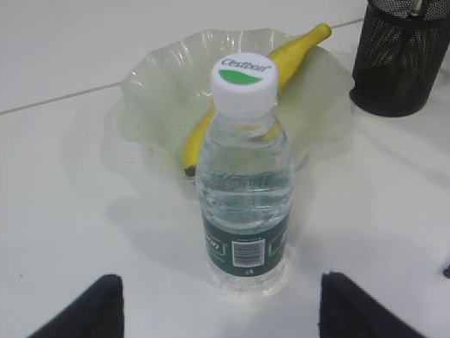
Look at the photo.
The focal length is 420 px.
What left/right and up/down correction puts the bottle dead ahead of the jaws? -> Translate 14 millimeters right and 1 millimeter up.
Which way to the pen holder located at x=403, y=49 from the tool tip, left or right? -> It's right for the pen holder.
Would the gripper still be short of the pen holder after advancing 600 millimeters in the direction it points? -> No.
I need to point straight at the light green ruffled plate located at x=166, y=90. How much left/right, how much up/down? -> 53 millimeters left and 14 millimeters up should do it.
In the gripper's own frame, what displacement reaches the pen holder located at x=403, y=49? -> The hand-frame displacement from the fingertips to the pen holder located at x=403, y=49 is 164 millimeters right, 55 millimeters up and 299 millimeters forward.
